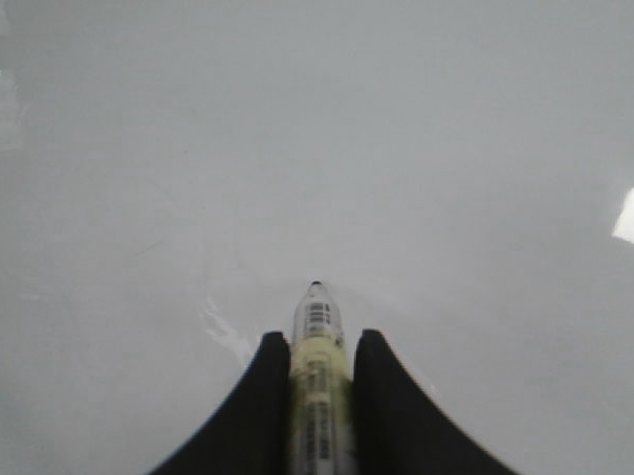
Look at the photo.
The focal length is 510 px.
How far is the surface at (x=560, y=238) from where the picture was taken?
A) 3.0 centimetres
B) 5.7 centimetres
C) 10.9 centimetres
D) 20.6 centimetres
D
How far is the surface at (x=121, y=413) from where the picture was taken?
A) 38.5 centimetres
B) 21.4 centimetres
B
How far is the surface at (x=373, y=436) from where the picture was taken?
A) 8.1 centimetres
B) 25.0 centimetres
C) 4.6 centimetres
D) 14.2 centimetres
A
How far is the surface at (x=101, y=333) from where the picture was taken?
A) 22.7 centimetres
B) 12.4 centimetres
A
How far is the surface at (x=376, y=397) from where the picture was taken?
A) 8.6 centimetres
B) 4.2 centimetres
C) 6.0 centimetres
A
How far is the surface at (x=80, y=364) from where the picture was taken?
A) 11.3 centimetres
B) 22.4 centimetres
B
